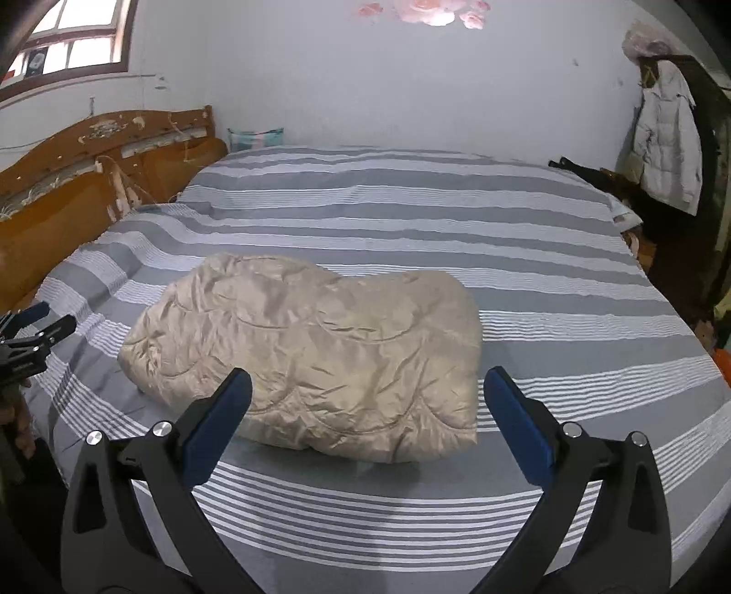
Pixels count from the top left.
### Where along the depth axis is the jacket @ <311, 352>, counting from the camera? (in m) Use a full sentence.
The estimated depth of the jacket @ <311, 352> from the camera is 0.259 m.

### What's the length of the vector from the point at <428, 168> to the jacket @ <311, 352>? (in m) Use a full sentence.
The distance separating the point at <428, 168> and the jacket @ <311, 352> is roughly 1.081 m.

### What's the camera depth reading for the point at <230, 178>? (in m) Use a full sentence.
The distance from the camera to the point at <230, 178> is 1.133 m.

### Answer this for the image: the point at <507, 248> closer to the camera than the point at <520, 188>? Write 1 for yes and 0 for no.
1

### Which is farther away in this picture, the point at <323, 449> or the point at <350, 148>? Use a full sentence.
Between the point at <323, 449> and the point at <350, 148>, the one lying at greater depth is the point at <350, 148>.

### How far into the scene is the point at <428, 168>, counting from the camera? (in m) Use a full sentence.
By my estimate, the point at <428, 168> is 1.106 m from the camera.

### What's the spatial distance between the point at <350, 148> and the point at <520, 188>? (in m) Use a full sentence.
A string stretched from the point at <350, 148> to the point at <520, 188> would measure 0.940 m.

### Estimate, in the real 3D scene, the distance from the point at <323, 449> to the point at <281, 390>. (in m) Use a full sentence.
The distance of the point at <323, 449> from the point at <281, 390> is about 0.067 m.

